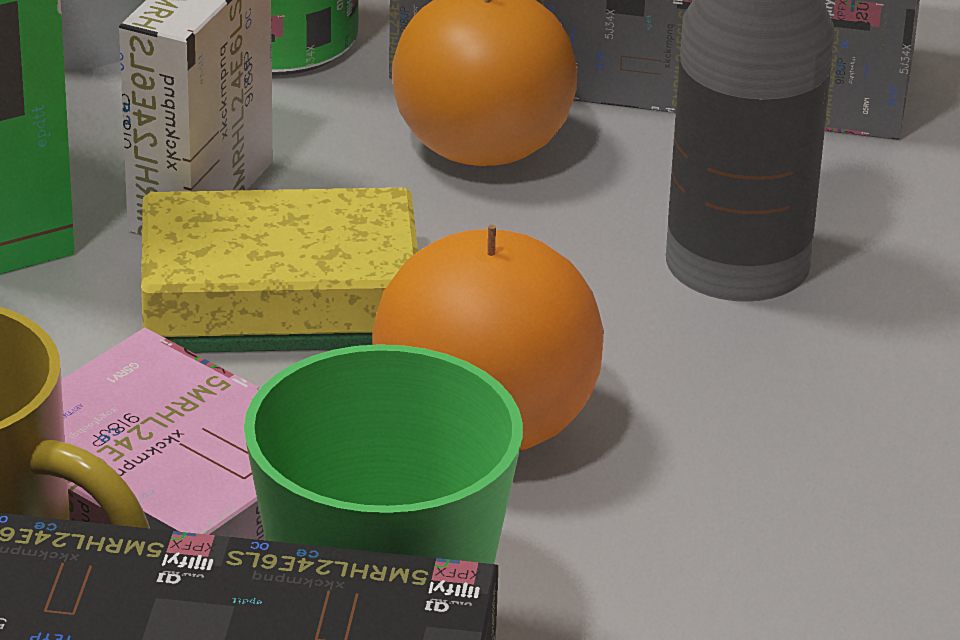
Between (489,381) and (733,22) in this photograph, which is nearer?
(489,381)

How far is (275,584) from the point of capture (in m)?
0.868

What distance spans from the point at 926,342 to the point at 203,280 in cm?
24.8

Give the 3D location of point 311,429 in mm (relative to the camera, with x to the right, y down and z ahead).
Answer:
(-50, 32, 941)

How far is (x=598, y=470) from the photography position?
1.032m

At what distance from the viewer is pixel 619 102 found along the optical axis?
1216mm

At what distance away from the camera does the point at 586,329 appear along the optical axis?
39.77 inches

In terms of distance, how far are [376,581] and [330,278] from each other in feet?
0.712

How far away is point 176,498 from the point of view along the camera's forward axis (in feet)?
3.160

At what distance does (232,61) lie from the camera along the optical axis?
3.677ft

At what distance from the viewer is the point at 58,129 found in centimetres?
109.3

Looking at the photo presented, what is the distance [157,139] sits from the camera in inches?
43.68

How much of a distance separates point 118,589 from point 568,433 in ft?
0.740

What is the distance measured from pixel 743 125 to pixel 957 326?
10.7cm

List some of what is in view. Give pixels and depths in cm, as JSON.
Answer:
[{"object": "sponge", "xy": [271, 266], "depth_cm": 107.4}, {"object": "box", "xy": [195, 97], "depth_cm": 109.9}]

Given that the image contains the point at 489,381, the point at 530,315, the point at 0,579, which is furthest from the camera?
the point at 530,315

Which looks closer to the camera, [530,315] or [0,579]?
[0,579]

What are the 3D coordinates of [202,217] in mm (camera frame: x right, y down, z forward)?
(-95, -35, 1097)
